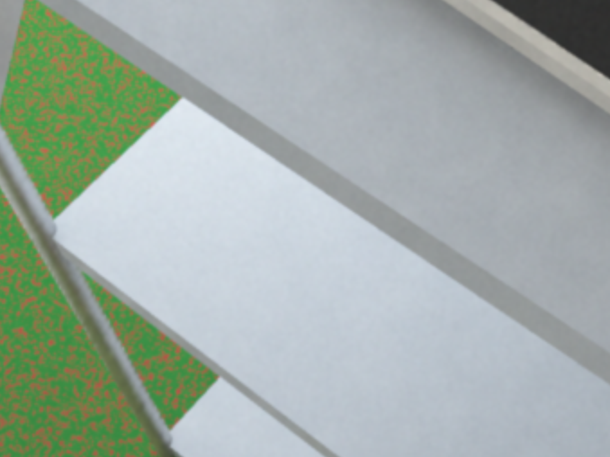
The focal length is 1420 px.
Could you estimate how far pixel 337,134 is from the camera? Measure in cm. 25.8
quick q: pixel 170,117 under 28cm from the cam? no
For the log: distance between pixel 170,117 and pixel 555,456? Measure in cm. 17.4
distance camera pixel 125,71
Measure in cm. 74.3
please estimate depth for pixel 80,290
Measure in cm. 49.8
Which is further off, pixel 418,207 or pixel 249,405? pixel 249,405
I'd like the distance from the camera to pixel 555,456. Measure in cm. 40.7
